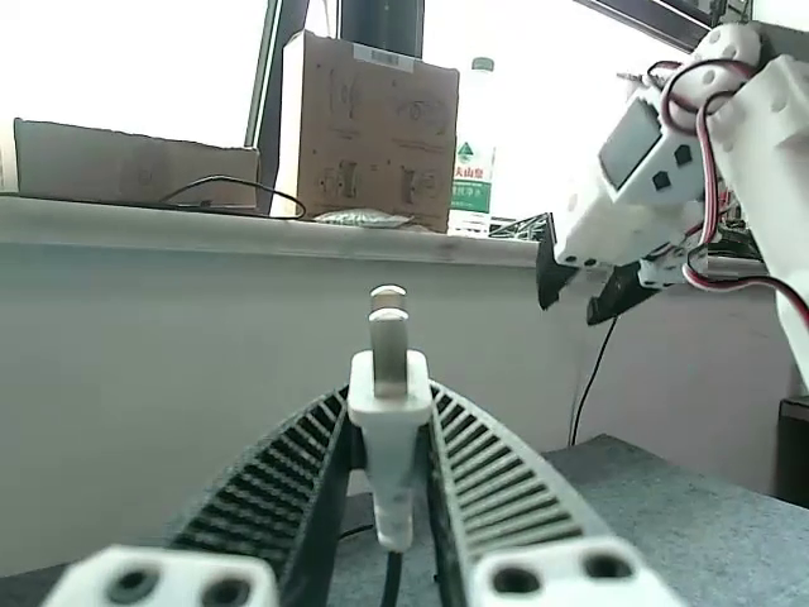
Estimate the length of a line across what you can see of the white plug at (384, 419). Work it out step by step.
Actual size ~ 1.6 cm
Edges: (350, 419), (429, 419)
Size in the image = 429 - 350 = 79 px
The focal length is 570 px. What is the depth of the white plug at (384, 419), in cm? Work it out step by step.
Distance = focal length * actual size / size in the image = 570 * 1.6 / 79 = 11.5 cm
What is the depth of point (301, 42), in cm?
49.5
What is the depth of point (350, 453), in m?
0.120
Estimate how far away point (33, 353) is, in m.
0.403
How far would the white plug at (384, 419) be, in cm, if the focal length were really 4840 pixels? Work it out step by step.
Distance = focal length * actual size / size in the image = 4840 * 1.6 / 79 = 98.0 cm
